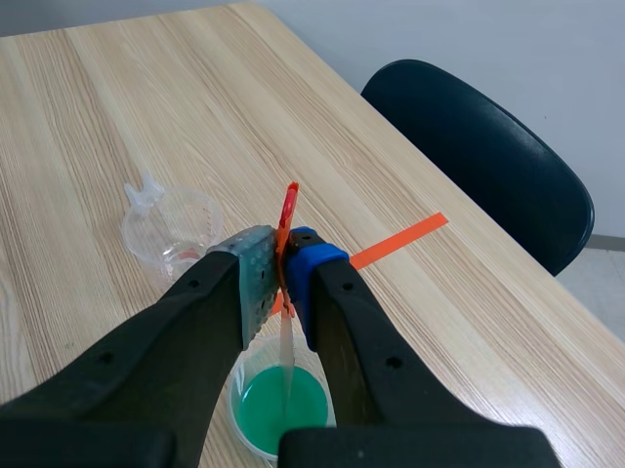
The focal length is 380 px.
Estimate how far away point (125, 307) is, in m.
0.403
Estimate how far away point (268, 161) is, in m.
0.558
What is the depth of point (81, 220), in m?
0.459
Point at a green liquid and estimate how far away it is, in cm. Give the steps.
Location: (261, 419)
Edges: (242, 429), (319, 383)
Size in the image = √((319 − 242)² + (429 − 383)²) = 90 px
Actual size ≈ 7.9 cm
Depth = focal length × actual size / size in the image = 380 × 7.9 / 90 = 33.4 cm
